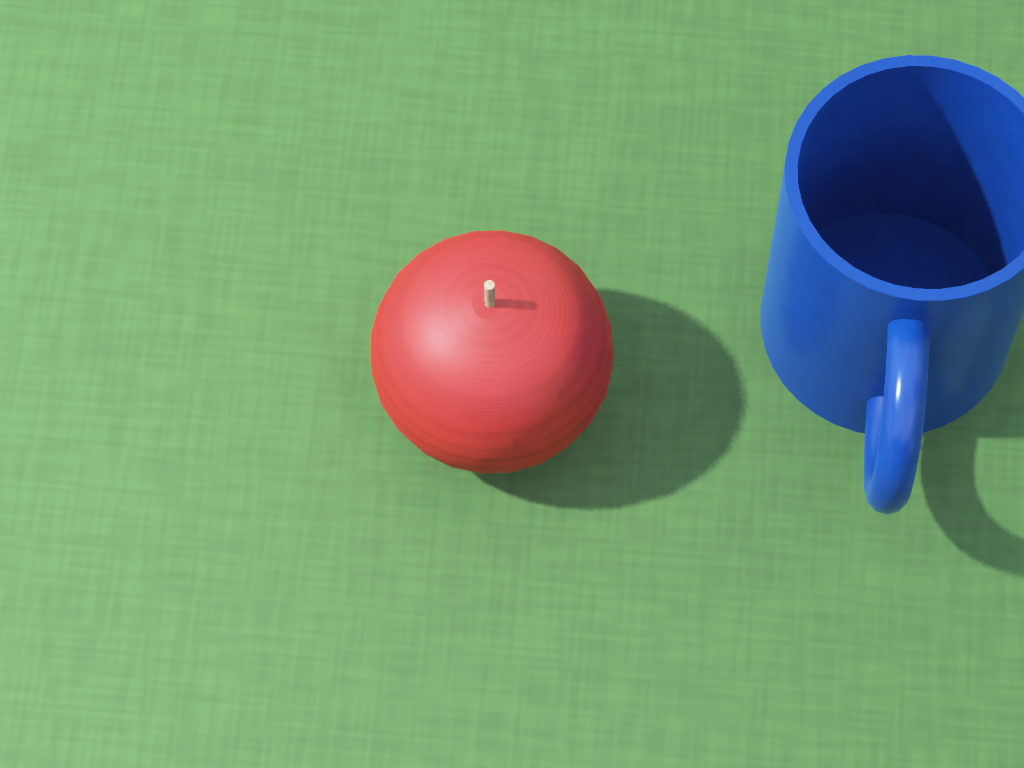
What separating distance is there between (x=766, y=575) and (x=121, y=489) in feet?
0.542

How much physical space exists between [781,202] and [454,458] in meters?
0.101

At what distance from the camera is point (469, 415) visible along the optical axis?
678 millimetres

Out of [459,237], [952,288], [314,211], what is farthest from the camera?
[314,211]

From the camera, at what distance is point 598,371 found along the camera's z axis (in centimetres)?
68.8

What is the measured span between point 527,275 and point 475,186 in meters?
0.077

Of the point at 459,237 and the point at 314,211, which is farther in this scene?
the point at 314,211

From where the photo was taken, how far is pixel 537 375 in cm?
67.6

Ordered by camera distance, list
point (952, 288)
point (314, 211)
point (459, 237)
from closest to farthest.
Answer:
point (952, 288) < point (459, 237) < point (314, 211)

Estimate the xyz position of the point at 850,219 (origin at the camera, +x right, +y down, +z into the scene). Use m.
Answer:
(0.089, -0.043, 0.744)

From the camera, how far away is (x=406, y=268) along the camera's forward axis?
696 millimetres

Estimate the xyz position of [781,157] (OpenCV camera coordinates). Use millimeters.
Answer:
(72, -61, 756)

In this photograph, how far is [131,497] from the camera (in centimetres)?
71.8

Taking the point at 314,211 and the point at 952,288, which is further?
the point at 314,211

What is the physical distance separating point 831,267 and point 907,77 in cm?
5.7

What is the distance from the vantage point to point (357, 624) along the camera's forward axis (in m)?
0.704

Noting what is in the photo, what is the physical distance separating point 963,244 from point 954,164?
1.38 inches

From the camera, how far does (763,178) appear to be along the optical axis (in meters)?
0.754

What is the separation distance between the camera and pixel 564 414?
2.243 ft

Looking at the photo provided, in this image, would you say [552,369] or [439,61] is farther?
[439,61]

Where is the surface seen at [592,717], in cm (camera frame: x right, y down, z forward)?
(2.0, 8.2, 69.3)

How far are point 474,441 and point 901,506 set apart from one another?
0.339ft

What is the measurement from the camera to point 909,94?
0.687 m
